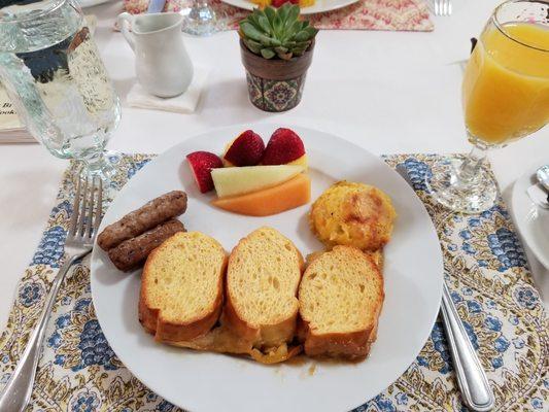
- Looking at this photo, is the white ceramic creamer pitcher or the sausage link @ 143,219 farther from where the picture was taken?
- the white ceramic creamer pitcher
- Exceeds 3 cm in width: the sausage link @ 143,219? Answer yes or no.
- no
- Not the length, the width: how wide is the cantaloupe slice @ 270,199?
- 2.0 cm
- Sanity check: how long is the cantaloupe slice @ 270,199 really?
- 7.9 cm
